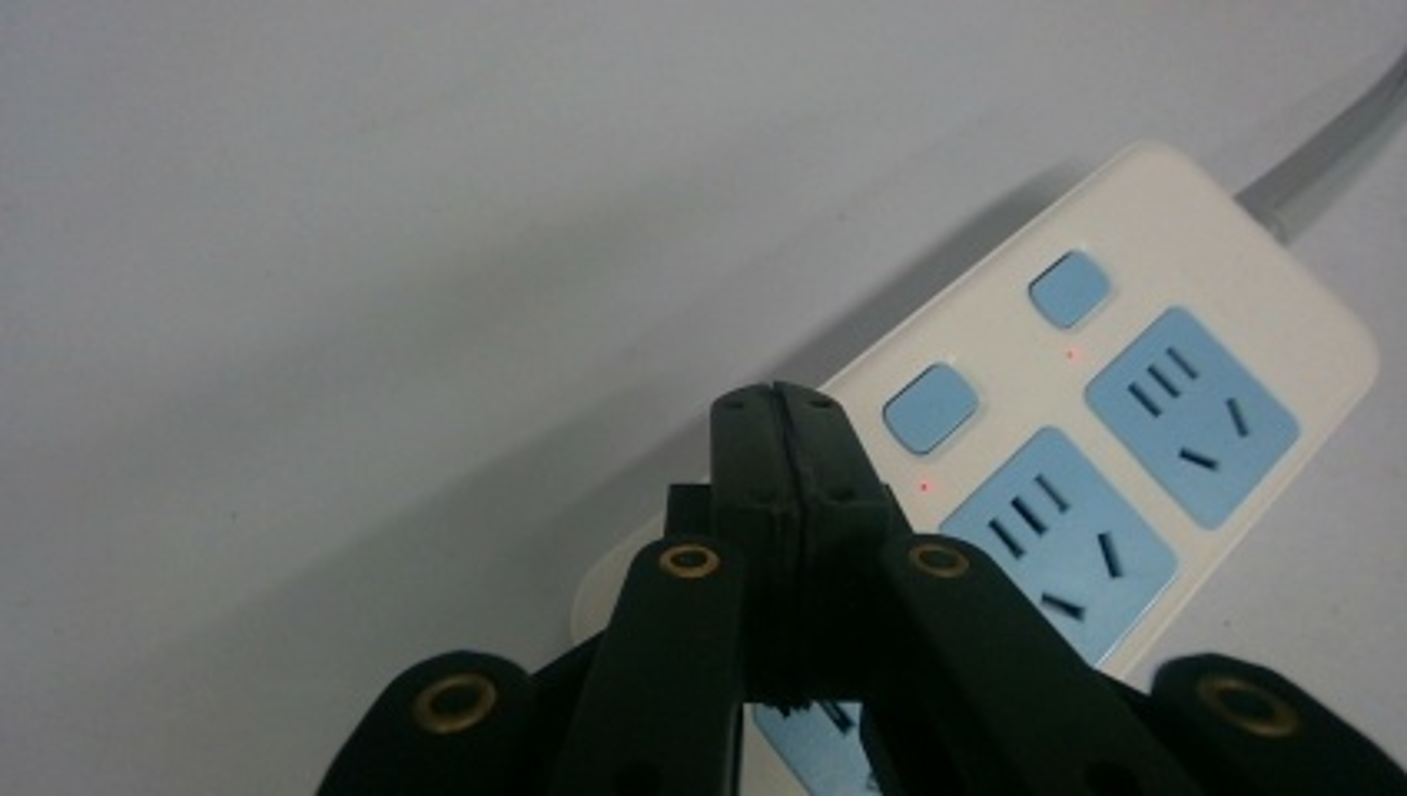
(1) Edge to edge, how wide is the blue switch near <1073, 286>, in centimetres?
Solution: 1.1 cm
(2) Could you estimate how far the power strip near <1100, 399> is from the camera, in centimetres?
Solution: 14.0 cm
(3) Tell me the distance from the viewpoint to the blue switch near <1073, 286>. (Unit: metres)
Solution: 0.147 m
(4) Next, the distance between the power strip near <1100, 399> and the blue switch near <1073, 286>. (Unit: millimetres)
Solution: 24 mm
